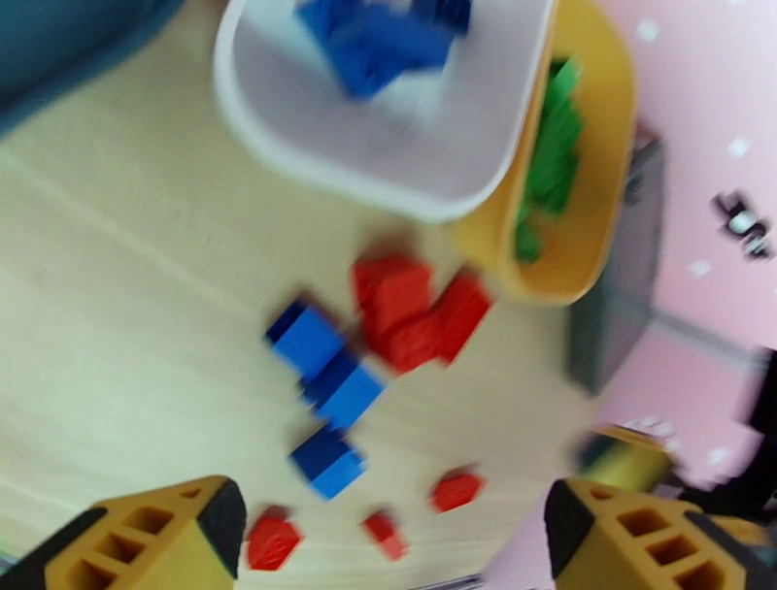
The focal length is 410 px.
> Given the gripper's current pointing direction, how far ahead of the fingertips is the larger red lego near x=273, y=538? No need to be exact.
4 inches
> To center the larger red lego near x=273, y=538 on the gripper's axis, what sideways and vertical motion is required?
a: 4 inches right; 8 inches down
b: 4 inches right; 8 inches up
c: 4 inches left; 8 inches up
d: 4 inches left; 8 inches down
d
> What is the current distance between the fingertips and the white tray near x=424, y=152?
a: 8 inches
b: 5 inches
a
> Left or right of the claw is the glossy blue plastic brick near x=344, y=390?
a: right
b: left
b
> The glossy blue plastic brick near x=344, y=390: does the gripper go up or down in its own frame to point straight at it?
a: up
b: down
b
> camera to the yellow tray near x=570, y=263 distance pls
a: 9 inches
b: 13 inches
b
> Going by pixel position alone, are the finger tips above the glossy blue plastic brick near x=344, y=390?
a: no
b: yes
a
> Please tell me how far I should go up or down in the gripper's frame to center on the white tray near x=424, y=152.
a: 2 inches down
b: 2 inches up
b
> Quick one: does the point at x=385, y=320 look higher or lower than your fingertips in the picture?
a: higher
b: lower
a
